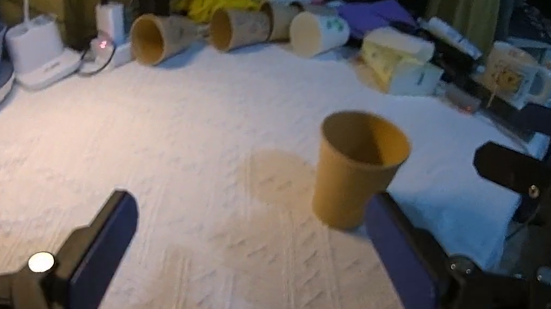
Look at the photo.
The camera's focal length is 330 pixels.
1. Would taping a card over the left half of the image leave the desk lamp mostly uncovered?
No.
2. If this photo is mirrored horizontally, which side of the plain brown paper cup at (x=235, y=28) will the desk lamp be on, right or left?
Right.
